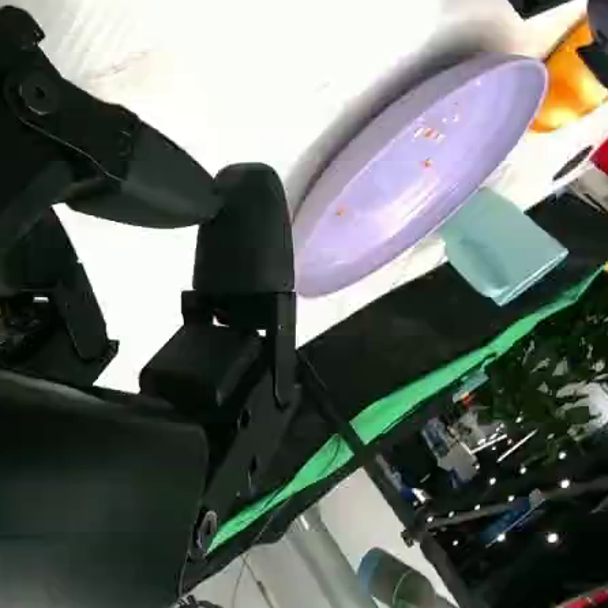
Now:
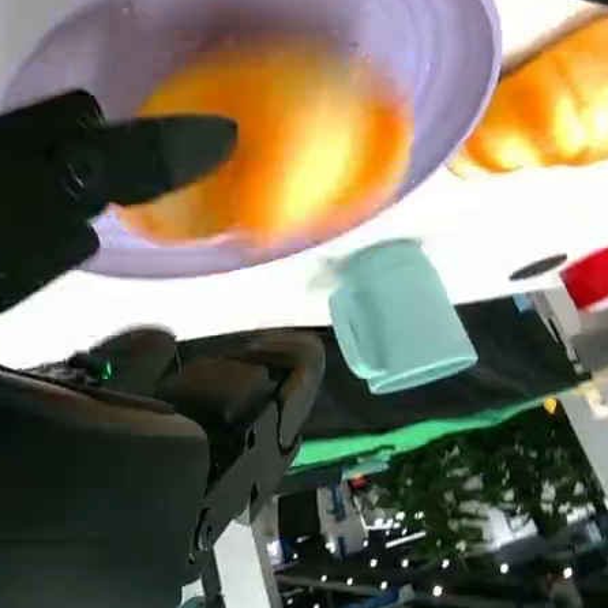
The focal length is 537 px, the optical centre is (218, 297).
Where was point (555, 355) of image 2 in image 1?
[606, 222]
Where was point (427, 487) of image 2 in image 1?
[519, 388]
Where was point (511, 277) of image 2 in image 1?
[555, 178]
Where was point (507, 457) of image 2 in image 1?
[584, 331]
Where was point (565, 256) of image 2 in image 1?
[591, 146]
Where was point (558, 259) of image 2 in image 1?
[586, 150]
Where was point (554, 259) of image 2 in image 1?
[583, 152]
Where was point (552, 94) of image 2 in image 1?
[576, 75]
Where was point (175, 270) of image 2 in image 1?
[357, 272]
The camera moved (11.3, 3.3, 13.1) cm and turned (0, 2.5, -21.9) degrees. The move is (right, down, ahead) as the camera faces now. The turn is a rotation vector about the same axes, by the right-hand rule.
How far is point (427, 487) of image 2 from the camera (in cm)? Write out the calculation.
Match in image 1: (519, 388)
Lens distortion: small
Corrected for the turn = (519, 388) rotated by (0, -2.5, 21.9) degrees = (436, 485)
Parallax in x = 436 - 427 = 9 px, too small to triangulate
Depth by eye ≈ 393.5 cm
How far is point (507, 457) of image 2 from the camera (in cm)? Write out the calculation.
Match in image 1: (584, 331)
Lens distortion: small
Corrected for the turn = (584, 331) rotated by (0, -2.5, 21.9) degrees = (514, 456)
Parallax in x = 514 - 507 = 7 px, too small to triangulate
Depth by eye ≈ 361.6 cm
